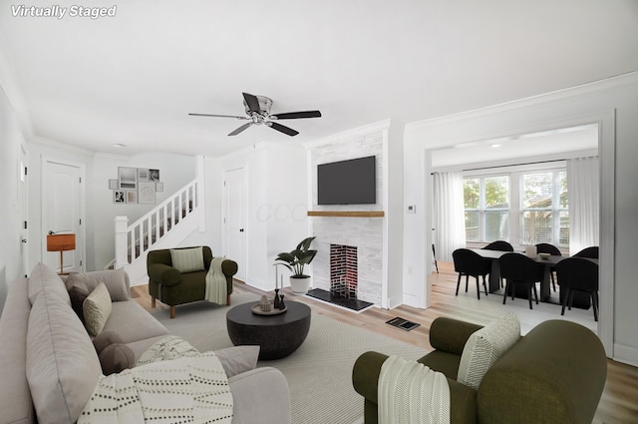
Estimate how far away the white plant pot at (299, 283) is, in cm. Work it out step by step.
Edge pixels: (290, 285), (310, 285)
Real span ≈ 29.0 cm
Apparent span = 310 - 290 = 20 px
Focal length ≈ 310 px
Depth = focal length × real span / apparent span = 310 × 29.0 / 20 = 449.5 cm
